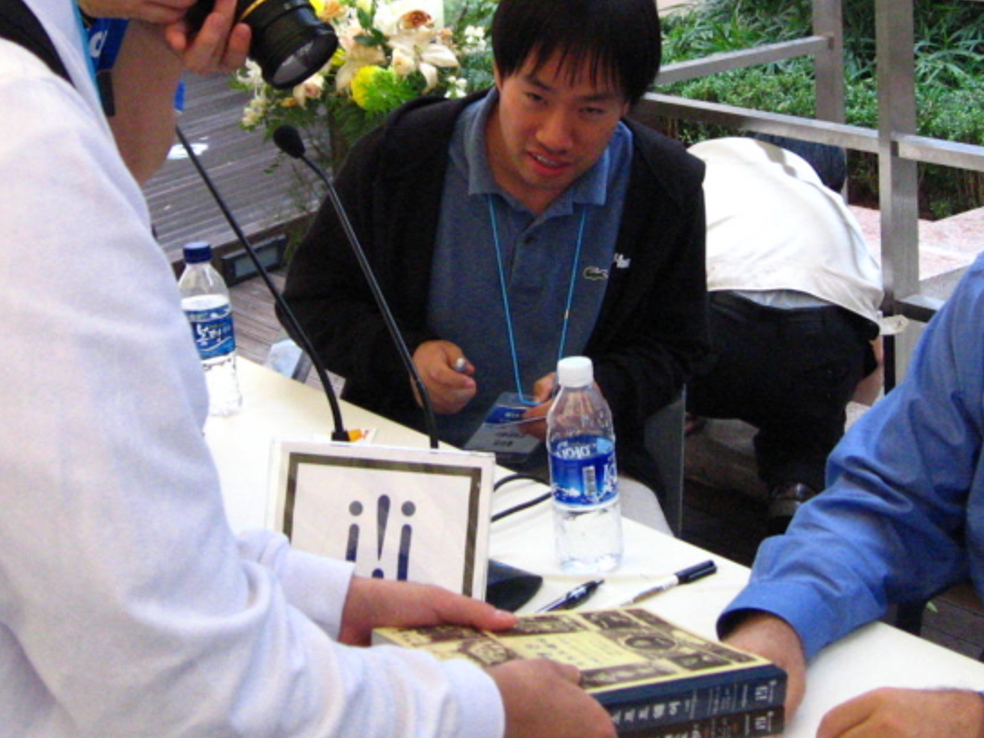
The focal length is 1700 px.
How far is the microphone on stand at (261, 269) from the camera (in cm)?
189.7
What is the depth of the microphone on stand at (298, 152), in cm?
168.0
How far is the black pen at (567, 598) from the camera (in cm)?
156.8
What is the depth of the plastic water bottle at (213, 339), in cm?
214.5
